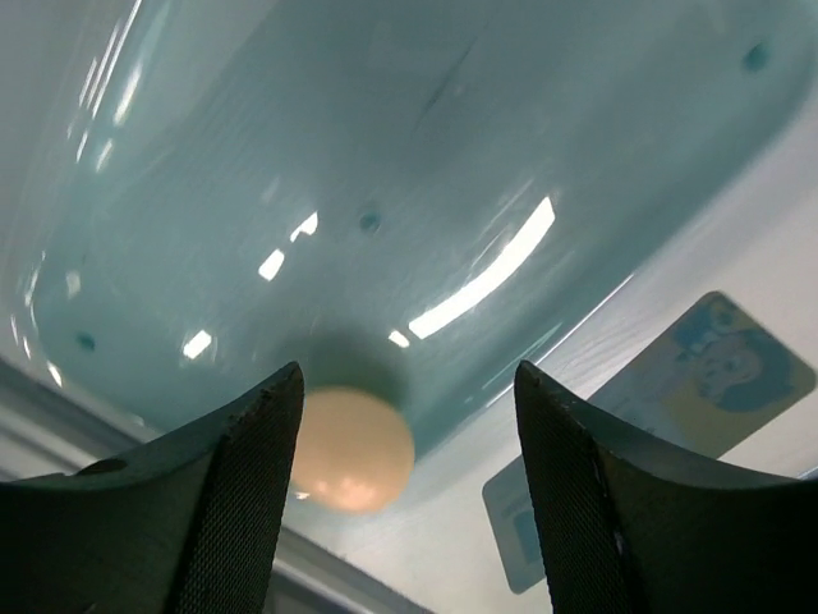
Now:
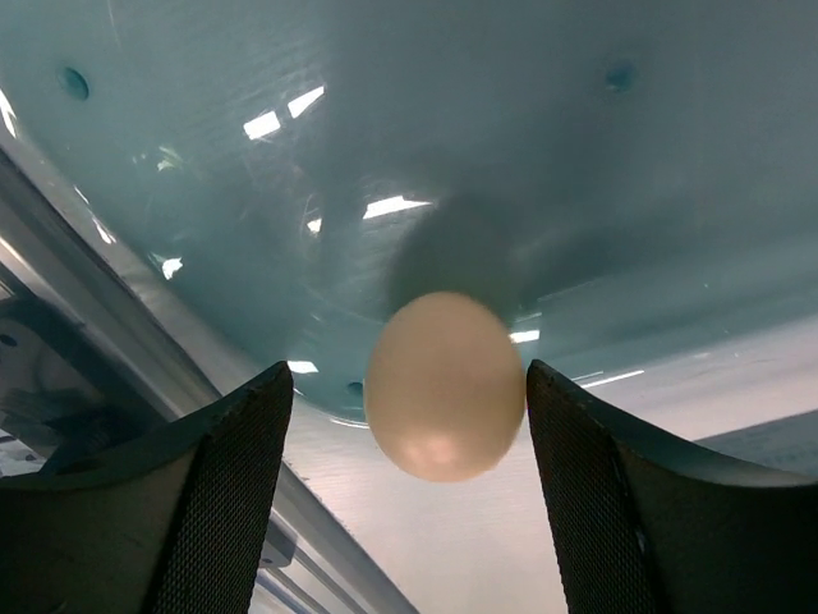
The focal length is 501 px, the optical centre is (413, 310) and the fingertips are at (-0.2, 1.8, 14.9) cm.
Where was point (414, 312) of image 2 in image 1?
[328, 395]
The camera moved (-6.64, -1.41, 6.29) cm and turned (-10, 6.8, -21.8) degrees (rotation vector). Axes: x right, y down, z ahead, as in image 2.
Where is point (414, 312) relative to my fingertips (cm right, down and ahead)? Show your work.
Same point in image 1: (328, 395)
Lens distortion: small
Corrected for the turn = (328, 395) rotated by (10, -6.8, 21.8) degrees = (258, 260)
Disparity in x = 258 − 414 = -156 px
Pixels from centre = 258 − 413 = -155 px
Depth = (focal length × move right − pixels from centre × move ahead) / disparity = (501 × (-6.64) − (-155) × 6.29) / (-156) = (-3326.64 − (-974.95)) / (-156) = -2351.69 / (-156) = 15.1 cm
Right of the camera = (x − centre x) × depth / focal length = (414 − 413) × 15.1 / 501 = 0.0 cm
Down from the camera = (y − centre y) × depth / focal length = (312 − 310) × 15.1 / 501 = 0.1 cm
Offset = (right, down, depth) − fingertips = (0.0, 0.1, 15.1) − (-0.2, 1.8, 14.9) = (0.2, -1.7, 0.2) cm
Would the fingertips close on that exact spot? maybe
